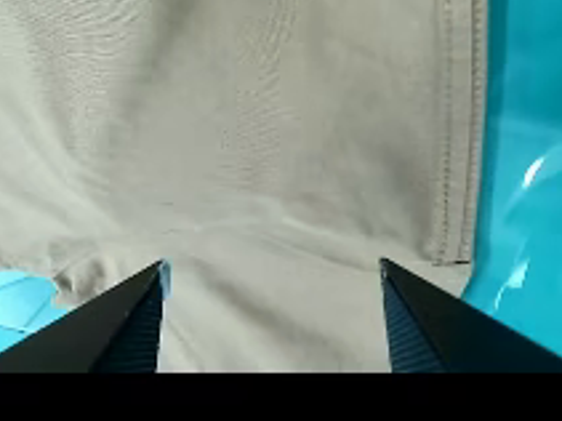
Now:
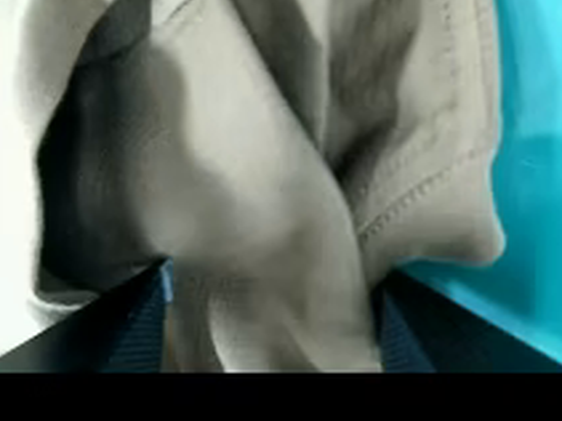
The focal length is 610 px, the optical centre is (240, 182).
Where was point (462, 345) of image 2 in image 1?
on the gripper
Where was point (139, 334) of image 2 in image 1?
on the gripper
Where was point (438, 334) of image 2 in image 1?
on the gripper
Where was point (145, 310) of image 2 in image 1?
on the gripper
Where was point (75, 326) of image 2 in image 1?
on the gripper
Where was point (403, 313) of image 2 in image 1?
on the gripper
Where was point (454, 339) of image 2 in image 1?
on the gripper
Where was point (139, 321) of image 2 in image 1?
on the gripper
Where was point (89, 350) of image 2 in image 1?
on the gripper
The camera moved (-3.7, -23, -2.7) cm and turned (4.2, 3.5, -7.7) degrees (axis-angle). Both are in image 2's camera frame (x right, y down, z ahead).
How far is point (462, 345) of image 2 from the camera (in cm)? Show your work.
Same point in image 1: it moves with the camera, so can't triangulate
Estimated depth ≈ 11.9 cm
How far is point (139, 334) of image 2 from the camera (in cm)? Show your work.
Same point in image 1: it moves with the camera, so can't triangulate
Estimated depth ≈ 12.8 cm
